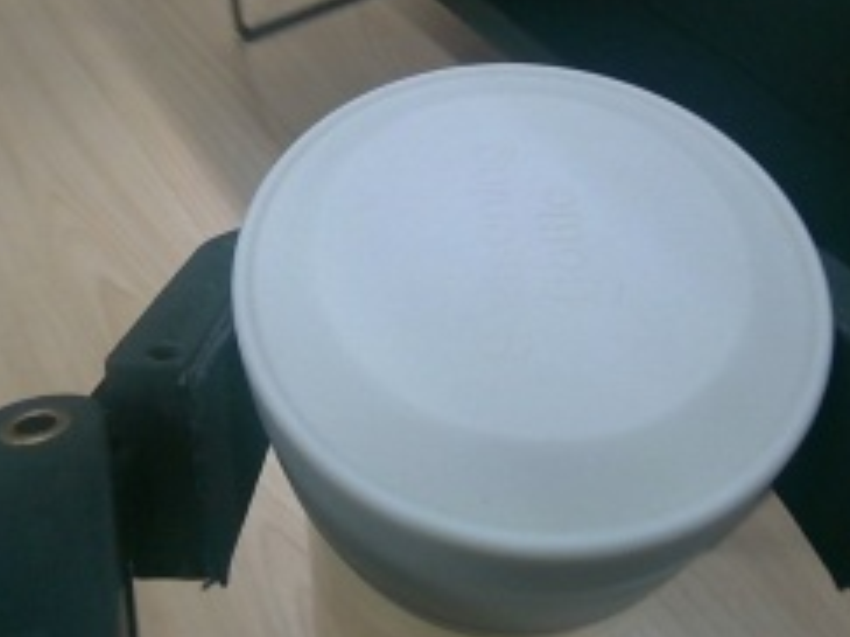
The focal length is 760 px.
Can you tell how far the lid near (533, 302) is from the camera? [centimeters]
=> 8.2cm
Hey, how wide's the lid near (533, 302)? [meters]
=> 0.065m
